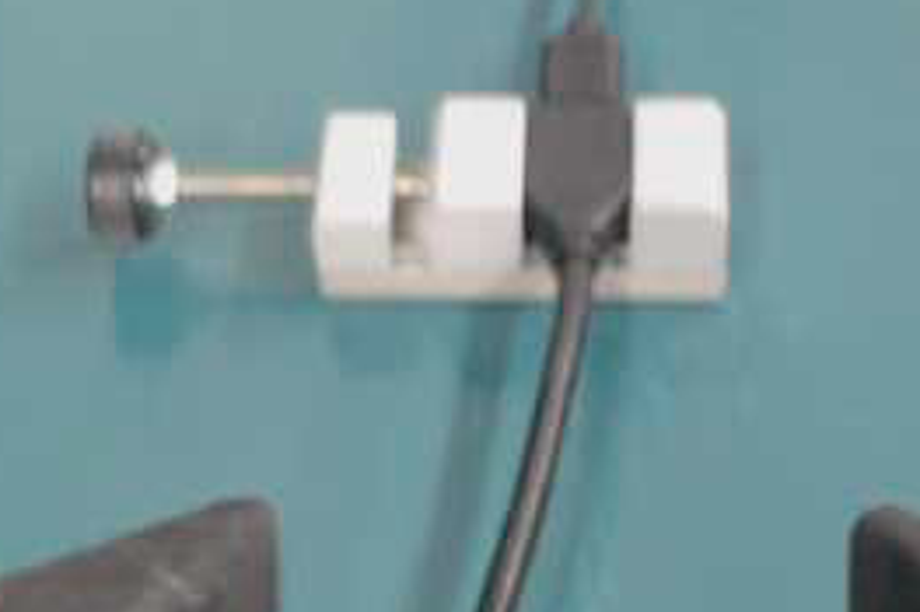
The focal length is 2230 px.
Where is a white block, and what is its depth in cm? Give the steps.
Pixel: (355, 180)
Endpoints: (350, 275), (357, 115)
Size in pixels = sqrt((357 - 350)**2 + (275 - 115)**2) = 160 px
True size ~ 2.6 cm
Depth = focal length * true size / size in pixels = 2230 * 2.6 / 160 = 36.2 cm
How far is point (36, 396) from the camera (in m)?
0.334
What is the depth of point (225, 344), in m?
0.339
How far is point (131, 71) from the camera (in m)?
0.377
